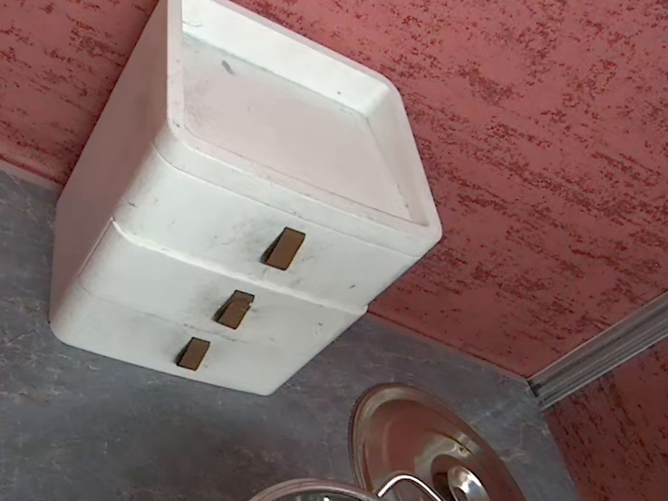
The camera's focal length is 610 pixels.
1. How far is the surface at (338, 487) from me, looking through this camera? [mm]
Around 443 mm
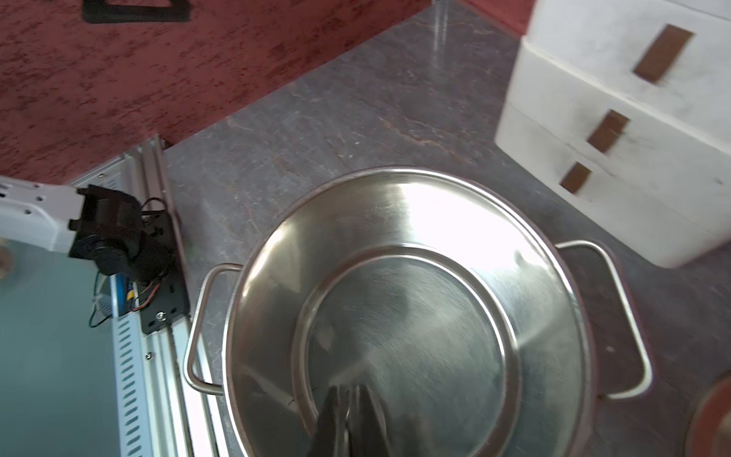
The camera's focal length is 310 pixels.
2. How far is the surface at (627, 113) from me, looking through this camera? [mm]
Around 315 mm
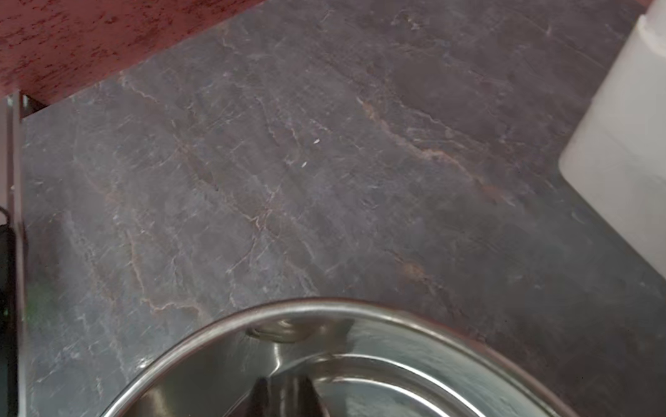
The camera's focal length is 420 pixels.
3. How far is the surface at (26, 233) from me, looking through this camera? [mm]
Around 435 mm
